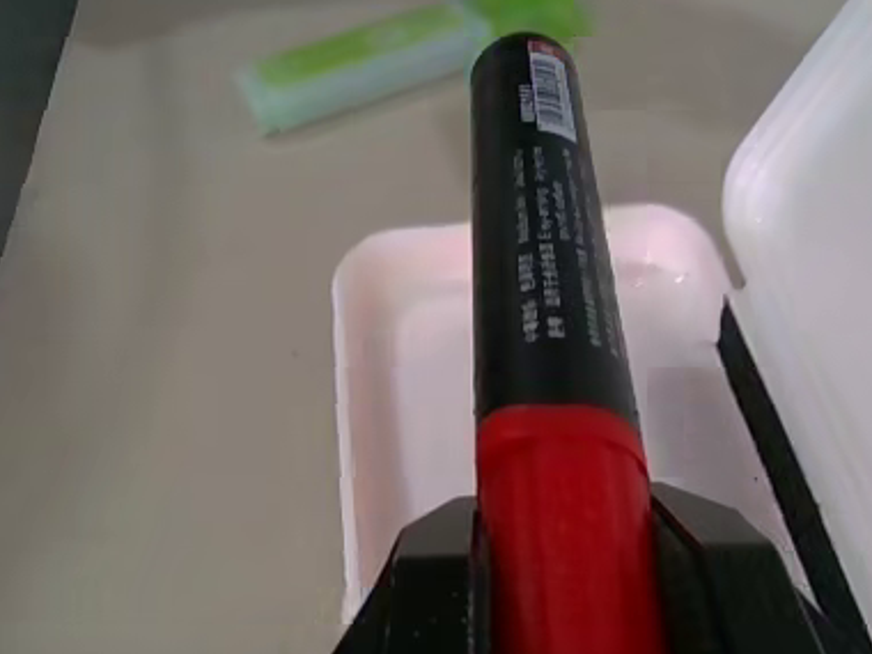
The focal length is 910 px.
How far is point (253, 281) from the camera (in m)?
0.236
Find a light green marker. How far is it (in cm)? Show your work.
Position in the image: (345, 72)
Opposite edges: (400, 14), (422, 82)
Apparent size = sqrt((422 - 400)**2 + (82 - 14)**2) = 71 px
Real size ~ 2.1 cm
Distance from the camera = focal length * real size / apparent size = 910 * 2.1 / 71 = 26.9 cm
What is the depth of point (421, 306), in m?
0.220
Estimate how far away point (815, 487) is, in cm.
17.8
